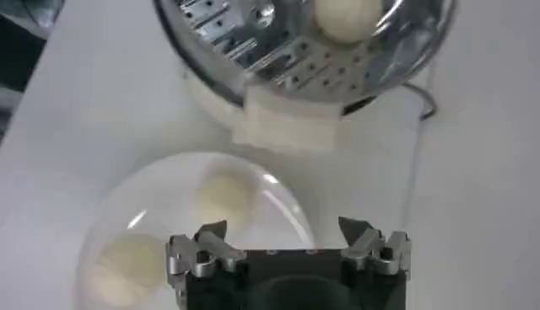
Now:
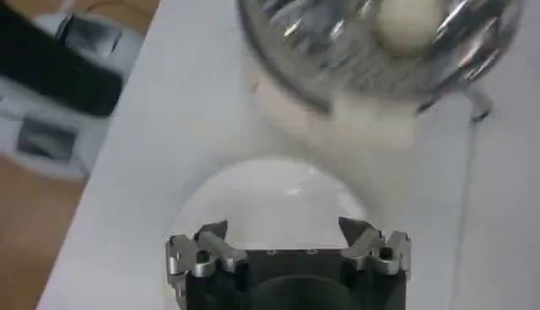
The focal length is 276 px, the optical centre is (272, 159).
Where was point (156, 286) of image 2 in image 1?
[71, 290]
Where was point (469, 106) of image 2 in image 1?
[420, 101]
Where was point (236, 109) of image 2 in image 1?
[170, 97]
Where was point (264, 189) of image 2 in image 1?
[196, 186]
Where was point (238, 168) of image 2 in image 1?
[166, 163]
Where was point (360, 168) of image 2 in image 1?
[303, 165]
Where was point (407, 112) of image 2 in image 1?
[330, 114]
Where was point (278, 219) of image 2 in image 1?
[211, 217]
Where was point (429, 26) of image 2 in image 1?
[365, 17]
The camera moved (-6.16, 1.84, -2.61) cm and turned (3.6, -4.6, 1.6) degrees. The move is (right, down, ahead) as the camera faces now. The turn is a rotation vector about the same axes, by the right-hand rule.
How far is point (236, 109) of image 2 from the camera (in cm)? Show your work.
Match in image 1: (170, 97)
Lens distortion: small
With the camera's turn undone = (170, 97) rotated by (-3.6, 4.6, -1.6) degrees = (194, 119)
Parallax in x = 194 - 236 = -42 px
Pixels from centre = 194 - 272 = -78 px
Depth = (focal length · move right - pixels from centre · move ahead) / parallax = (276 · (-6.16) - (-78) · (-2.61)) / (-42) = (-1700.16 - 203.58) / (-42) = -1903.74 / (-42) = 45.3 cm
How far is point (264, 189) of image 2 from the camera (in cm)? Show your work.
Match in image 1: (196, 186)
Lens distortion: small
With the camera's turn undone = (196, 186) rotated by (-3.6, 4.6, -1.6) degrees = (220, 205)
Parallax in x = 220 - 264 = -44 px
Pixels from centre = 220 - 272 = -52 px
Depth = (focal length · move right - pixels from centre · move ahead) / parallax = (276 · (-6.16) - (-52) · (-2.61)) / (-44) = (-1700.16 - 135.72) / (-44) = -1835.88 / (-44) = 41.7 cm
